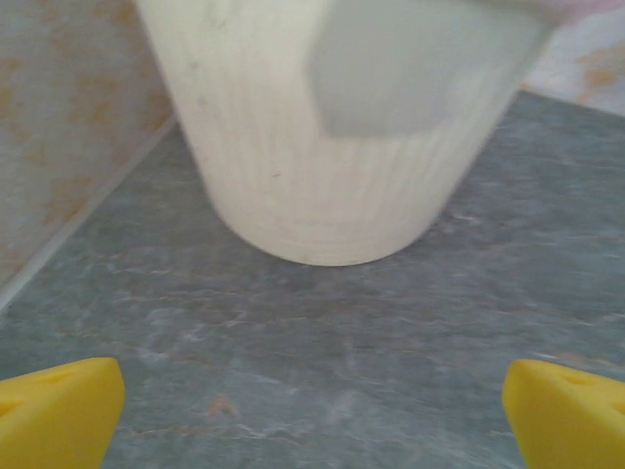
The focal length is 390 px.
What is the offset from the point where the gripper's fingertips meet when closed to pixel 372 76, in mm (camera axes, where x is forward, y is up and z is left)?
(58, 97, -24)

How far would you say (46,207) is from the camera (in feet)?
1.073

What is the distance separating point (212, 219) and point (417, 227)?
16.5cm

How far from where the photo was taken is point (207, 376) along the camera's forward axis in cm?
24.8

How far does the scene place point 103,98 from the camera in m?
0.350

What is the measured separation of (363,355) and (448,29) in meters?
0.198

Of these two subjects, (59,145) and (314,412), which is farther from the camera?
(59,145)

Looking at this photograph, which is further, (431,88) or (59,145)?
(59,145)

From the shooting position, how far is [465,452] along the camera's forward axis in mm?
228

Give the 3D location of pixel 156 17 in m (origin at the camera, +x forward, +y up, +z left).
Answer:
(0.167, 0.096, 0.066)

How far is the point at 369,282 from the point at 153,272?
164 mm

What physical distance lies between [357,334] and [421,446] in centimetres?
7.7

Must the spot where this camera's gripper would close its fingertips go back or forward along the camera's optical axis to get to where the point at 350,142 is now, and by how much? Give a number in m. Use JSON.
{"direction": "forward", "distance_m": 0.088}

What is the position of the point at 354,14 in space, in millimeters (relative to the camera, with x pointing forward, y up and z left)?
(131, 76, -16)

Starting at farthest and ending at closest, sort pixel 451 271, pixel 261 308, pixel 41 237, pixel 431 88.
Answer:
pixel 41 237 → pixel 451 271 → pixel 261 308 → pixel 431 88

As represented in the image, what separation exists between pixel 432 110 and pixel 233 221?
0.174m

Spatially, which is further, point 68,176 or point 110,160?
point 110,160

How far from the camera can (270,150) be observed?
7.80 inches

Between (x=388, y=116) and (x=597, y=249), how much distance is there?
260mm

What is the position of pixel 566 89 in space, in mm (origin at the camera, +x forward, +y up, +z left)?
(431, 165, -294)

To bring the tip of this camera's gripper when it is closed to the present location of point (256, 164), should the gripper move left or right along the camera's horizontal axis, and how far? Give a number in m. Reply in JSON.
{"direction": "left", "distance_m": 0.030}

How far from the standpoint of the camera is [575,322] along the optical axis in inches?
10.94

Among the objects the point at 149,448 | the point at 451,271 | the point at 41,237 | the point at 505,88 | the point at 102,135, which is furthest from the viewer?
the point at 102,135

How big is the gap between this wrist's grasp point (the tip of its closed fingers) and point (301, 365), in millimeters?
169

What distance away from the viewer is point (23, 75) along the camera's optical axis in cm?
28.0

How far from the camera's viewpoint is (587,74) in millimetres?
418

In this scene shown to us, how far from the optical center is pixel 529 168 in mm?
366
